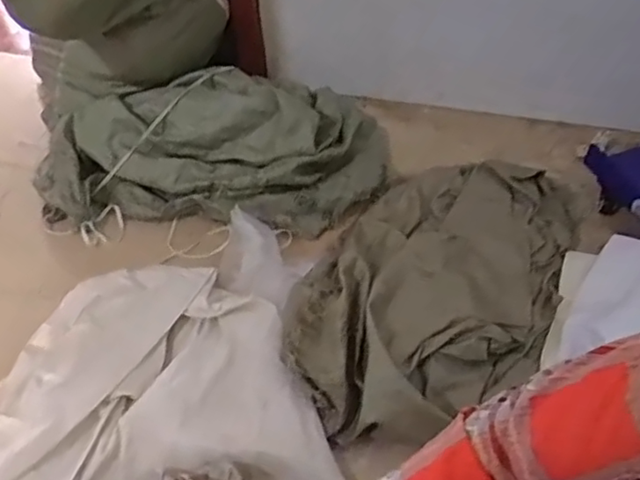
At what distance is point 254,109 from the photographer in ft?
4.273

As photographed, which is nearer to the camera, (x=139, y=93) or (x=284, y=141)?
(x=284, y=141)

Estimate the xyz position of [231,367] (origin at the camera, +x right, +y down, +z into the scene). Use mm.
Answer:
(-143, 207, 993)

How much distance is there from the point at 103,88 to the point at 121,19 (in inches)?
8.92

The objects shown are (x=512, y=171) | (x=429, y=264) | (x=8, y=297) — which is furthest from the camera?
(x=512, y=171)

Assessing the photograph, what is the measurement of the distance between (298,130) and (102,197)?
0.459 metres

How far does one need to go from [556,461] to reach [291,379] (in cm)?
66.0

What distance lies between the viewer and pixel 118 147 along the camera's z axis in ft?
4.436

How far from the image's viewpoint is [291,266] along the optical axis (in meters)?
1.214

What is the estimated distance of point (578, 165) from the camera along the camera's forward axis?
4.637 feet

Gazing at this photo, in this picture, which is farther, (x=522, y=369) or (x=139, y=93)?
(x=139, y=93)

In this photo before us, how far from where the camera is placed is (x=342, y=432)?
94.6cm

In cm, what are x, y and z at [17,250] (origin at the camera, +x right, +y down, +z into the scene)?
(-62.5, 2.1, 126.5)

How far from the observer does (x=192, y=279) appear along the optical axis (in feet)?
3.795

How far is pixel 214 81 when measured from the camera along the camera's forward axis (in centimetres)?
140.5

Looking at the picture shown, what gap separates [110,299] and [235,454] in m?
0.364

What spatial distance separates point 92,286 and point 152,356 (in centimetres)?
17.8

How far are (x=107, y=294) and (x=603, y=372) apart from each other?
91.8 cm

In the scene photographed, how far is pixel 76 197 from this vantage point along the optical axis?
1281mm

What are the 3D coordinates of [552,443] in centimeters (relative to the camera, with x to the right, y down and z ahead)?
(13.1, 11.5, 34.6)

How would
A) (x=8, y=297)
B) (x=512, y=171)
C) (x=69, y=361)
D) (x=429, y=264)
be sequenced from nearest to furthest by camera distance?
(x=69, y=361)
(x=429, y=264)
(x=8, y=297)
(x=512, y=171)

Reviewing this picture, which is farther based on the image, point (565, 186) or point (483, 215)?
point (565, 186)

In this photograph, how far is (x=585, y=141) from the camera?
1.545m
